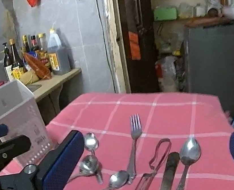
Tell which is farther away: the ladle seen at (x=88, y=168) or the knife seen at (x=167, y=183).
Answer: The ladle
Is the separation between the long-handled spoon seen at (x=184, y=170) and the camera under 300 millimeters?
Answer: Yes
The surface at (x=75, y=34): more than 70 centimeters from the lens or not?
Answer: Yes
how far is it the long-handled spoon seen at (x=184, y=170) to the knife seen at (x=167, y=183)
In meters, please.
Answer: 0.037 meters
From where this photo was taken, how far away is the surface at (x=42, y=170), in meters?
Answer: 0.076 meters
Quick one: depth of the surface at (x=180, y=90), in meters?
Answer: 1.803 meters
